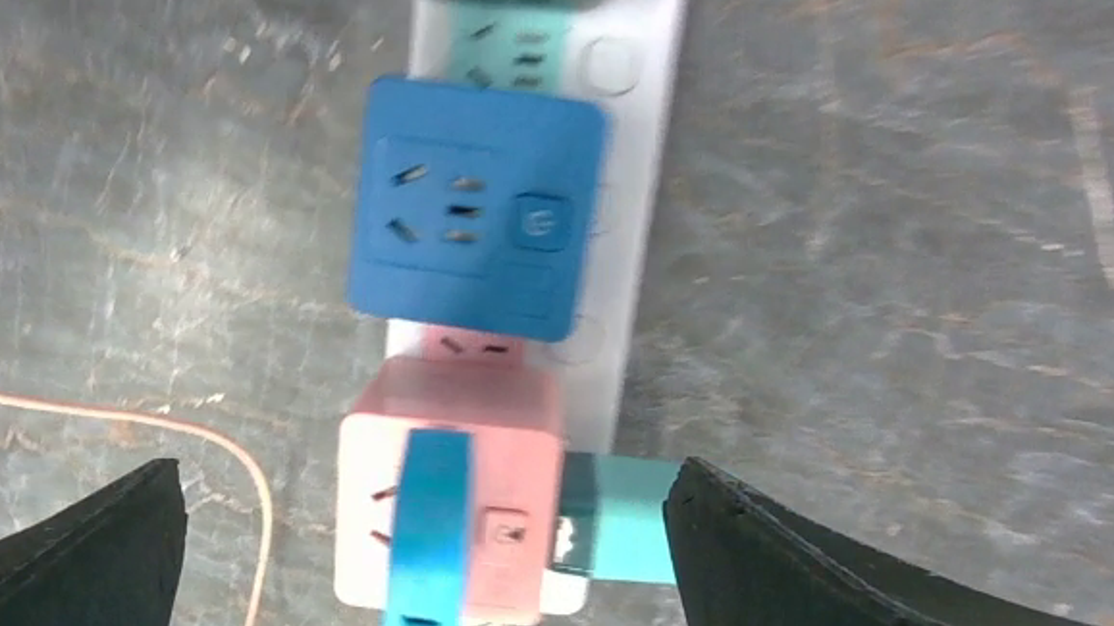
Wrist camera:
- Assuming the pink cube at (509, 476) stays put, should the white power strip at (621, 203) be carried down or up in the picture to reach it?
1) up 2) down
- 2
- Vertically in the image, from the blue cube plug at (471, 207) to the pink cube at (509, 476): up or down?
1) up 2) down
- 2
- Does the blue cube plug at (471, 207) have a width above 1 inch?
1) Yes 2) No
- 1
